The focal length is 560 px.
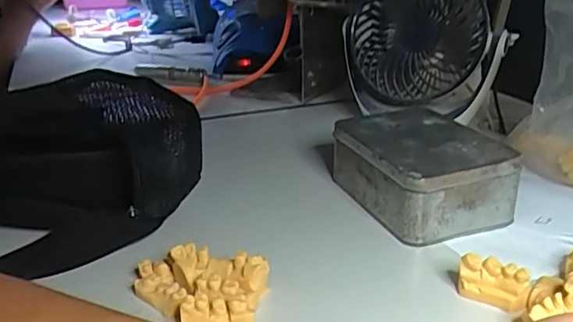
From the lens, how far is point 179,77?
760 millimetres

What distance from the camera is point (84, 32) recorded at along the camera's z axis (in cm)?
112.0

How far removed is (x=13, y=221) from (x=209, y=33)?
585 millimetres

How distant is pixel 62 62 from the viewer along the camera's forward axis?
3.294ft

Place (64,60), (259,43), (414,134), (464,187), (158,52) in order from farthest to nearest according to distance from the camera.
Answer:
1. (64,60)
2. (158,52)
3. (259,43)
4. (414,134)
5. (464,187)

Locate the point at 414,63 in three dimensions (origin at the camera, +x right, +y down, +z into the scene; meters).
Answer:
(0.125, -0.095, 0.548)

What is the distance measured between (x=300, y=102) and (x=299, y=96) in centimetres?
1.1

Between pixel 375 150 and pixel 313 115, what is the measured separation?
0.847 feet

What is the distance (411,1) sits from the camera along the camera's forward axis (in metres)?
0.549

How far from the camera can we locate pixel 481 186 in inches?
14.74

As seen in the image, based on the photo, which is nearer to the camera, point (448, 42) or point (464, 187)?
point (464, 187)

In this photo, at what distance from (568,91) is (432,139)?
10.2 centimetres

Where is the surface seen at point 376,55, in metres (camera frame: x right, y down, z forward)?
(0.090, -0.105, 0.557)

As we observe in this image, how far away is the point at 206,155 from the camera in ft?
1.828

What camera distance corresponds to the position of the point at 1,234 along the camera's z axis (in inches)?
16.31

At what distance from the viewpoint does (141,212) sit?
383 mm

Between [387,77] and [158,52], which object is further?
[158,52]

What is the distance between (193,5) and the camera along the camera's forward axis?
104.5cm

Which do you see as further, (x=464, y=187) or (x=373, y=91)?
(x=373, y=91)

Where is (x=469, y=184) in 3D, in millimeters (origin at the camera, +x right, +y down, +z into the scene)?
(121, 16, 371)

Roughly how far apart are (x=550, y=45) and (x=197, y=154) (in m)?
0.261

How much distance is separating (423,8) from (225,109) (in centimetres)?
24.3

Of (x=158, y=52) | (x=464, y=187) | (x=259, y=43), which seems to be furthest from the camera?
(x=158, y=52)
